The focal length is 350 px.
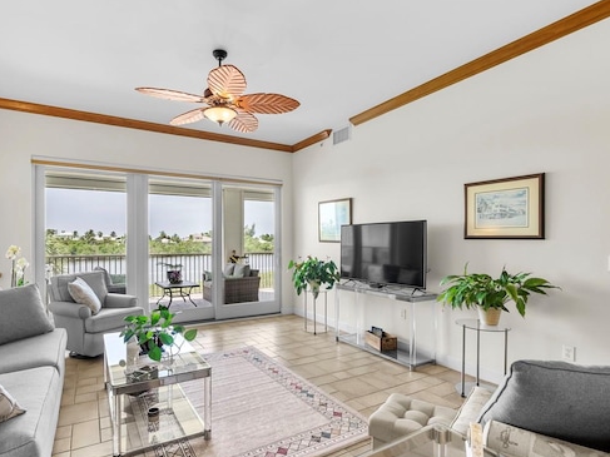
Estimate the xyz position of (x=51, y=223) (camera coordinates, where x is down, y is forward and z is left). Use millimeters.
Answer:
(-62, 4146, 3210)

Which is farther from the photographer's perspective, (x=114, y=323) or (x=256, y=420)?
(x=114, y=323)

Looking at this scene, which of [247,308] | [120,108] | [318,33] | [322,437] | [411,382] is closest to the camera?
[322,437]

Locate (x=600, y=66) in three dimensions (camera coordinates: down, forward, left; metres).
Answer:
(-1.13, 2.73, -2.05)

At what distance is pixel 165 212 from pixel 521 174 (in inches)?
166

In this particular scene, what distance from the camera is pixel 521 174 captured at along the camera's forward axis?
3124 mm

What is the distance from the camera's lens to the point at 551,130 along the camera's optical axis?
9.72 feet

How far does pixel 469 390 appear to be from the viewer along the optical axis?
3124mm

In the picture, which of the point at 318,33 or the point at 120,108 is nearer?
the point at 318,33

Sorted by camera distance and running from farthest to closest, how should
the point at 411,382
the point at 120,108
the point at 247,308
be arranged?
the point at 247,308, the point at 120,108, the point at 411,382

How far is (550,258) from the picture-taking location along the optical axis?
9.66ft

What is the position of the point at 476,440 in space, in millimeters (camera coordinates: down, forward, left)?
(723, 1256, -576)

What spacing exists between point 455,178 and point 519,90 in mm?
863

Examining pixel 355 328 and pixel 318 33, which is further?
pixel 355 328

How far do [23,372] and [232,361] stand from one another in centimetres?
194

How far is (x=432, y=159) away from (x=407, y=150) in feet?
1.17

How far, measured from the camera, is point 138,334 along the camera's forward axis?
2175 mm

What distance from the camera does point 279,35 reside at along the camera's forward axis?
275 centimetres

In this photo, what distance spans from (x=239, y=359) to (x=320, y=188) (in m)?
2.82

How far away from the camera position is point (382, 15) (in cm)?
260

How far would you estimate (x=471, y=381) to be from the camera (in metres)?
3.30

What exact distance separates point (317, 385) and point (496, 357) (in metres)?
1.59

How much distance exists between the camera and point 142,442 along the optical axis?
82.2 inches
